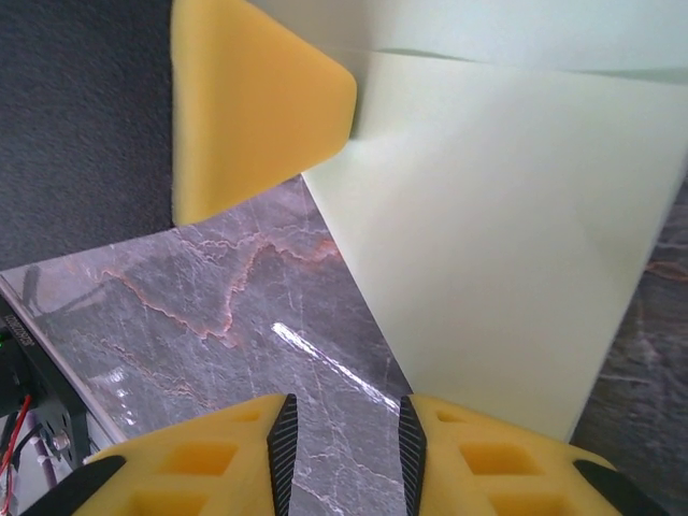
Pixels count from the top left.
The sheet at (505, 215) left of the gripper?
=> no
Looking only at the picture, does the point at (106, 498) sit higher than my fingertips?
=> No.
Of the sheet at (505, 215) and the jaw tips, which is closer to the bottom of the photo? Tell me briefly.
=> The jaw tips are closer to the bottom edge than the sheet at (505, 215).
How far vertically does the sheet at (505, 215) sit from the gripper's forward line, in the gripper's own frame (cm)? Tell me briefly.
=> Roughly 4.7 centimetres up.
